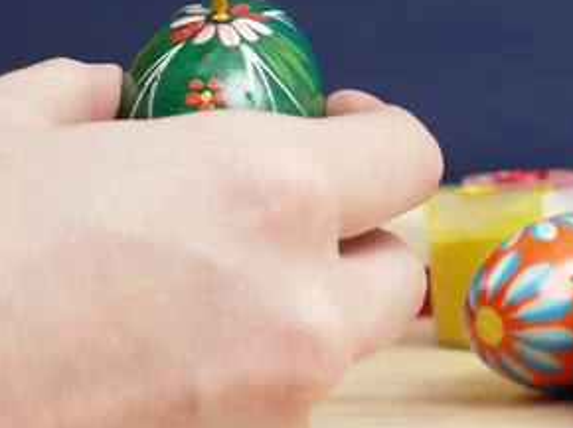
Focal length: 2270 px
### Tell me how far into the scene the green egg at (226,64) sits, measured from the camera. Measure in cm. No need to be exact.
47 cm

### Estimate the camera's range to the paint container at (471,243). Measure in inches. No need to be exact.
25 in

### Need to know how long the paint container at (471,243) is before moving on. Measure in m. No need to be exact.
0.05 m

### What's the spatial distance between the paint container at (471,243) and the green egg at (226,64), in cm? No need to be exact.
19 cm

